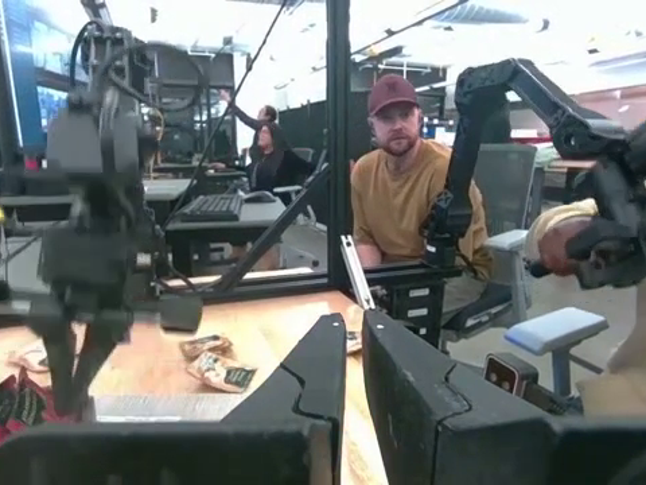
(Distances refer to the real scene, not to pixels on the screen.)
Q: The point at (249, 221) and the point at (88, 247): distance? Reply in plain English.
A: A string stretched from the point at (249, 221) to the point at (88, 247) would measure 92 centimetres.
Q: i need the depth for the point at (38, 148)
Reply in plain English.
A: The camera is separated from the point at (38, 148) by 114 centimetres.
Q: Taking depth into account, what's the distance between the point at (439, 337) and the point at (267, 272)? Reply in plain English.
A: The Euclidean distance from the point at (439, 337) to the point at (267, 272) measures 39 centimetres.
